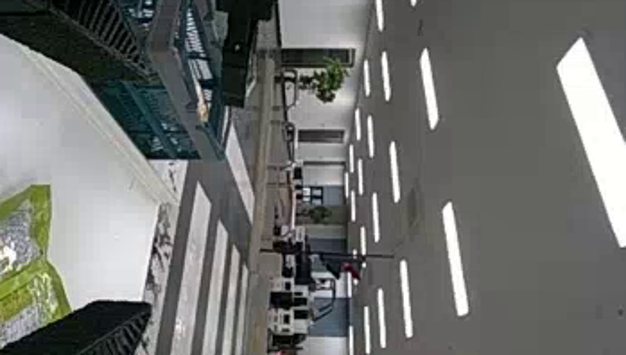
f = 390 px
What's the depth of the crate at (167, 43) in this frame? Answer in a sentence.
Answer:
I'd estimate 48 cm.
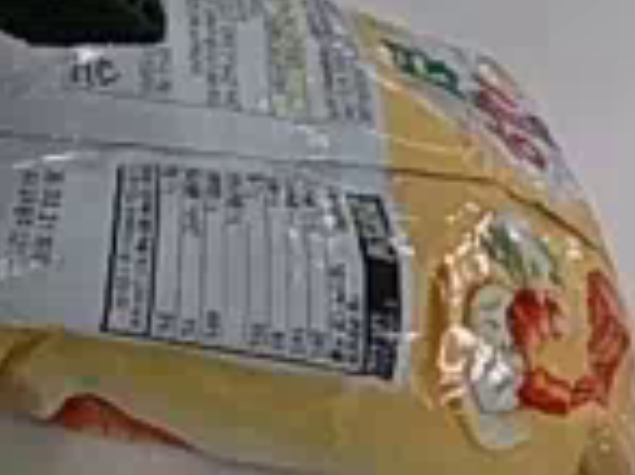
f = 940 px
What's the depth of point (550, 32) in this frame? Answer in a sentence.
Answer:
I'd estimate 51 cm.
